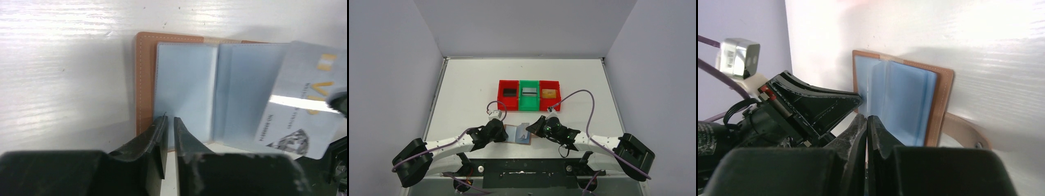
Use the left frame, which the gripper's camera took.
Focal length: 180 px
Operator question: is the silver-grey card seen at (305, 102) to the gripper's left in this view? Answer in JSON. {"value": false}
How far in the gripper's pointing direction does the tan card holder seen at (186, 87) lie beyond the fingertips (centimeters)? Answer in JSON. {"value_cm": 2.1}
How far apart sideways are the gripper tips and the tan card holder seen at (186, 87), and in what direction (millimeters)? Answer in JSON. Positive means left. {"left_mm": -13}
